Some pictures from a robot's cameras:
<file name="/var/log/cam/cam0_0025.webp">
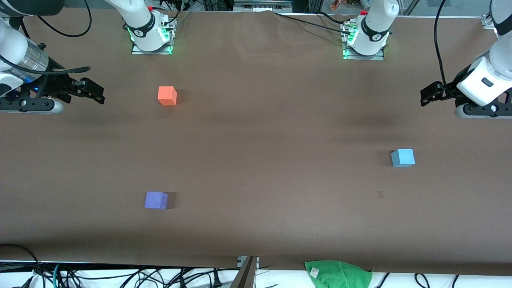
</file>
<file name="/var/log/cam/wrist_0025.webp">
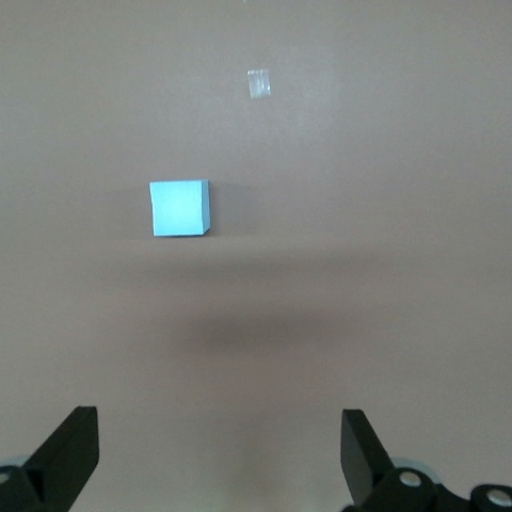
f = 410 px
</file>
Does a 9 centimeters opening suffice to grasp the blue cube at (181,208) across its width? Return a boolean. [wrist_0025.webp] True
